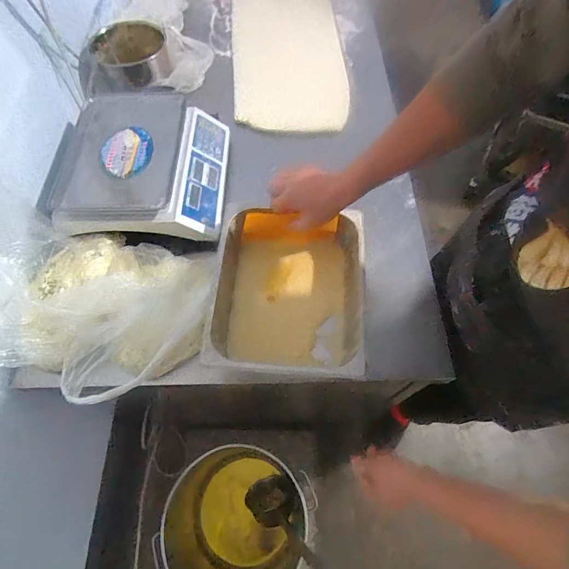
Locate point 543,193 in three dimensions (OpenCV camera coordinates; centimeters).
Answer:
(29.2, -10.2, 41.1)

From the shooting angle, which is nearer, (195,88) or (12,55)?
(12,55)

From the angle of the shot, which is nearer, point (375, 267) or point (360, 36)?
point (375, 267)

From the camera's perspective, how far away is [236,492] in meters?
1.265

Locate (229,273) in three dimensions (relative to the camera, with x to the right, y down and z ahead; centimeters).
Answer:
(-10.6, -2.2, 69.9)

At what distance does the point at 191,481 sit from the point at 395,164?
121.0cm

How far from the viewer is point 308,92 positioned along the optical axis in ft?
4.864

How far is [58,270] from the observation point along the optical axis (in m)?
0.711

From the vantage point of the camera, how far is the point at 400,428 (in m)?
1.315

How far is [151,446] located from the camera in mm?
1327

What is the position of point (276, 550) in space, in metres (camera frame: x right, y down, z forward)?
(-0.025, 0.852, 1.168)

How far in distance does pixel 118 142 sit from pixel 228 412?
1.036 meters

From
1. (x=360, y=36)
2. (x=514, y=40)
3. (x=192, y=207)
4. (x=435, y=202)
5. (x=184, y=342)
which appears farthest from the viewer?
(x=435, y=202)

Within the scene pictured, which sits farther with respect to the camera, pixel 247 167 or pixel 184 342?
pixel 247 167

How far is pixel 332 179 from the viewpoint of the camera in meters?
0.615

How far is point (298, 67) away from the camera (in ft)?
4.600

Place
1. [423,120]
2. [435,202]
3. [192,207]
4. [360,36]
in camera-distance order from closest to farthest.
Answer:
1. [423,120]
2. [192,207]
3. [360,36]
4. [435,202]

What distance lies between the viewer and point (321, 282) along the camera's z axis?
0.743 meters

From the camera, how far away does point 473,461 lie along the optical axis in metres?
1.316

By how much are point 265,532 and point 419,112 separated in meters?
1.290

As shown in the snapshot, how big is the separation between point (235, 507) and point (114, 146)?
1.164 m

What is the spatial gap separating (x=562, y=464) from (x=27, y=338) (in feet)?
5.362

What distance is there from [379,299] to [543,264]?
1.412 feet
